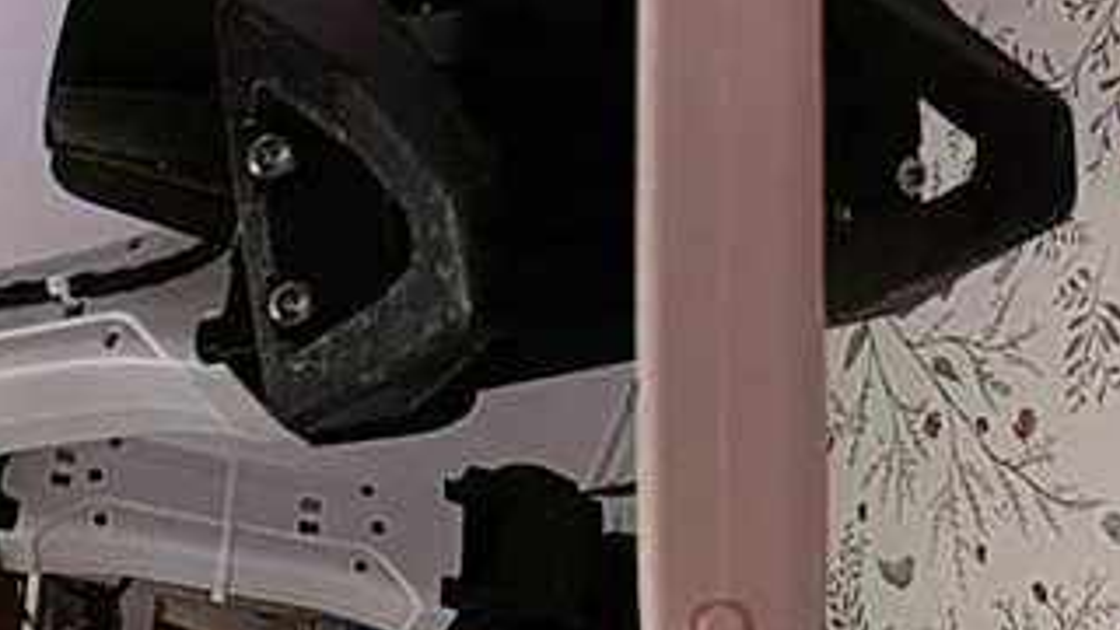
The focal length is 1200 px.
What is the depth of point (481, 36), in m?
0.185
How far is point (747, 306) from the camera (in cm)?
7.2
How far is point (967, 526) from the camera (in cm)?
41.9
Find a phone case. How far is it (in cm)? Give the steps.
Position in the image: (722, 78)
Opposite edges: (638, 290), (820, 290)
Apparent span = 820 - 638 = 182 px
True span ≈ 1.1 cm
Distance from the camera = focal length · true span / apparent span = 1200 · 1.1 / 182 = 7.3 cm
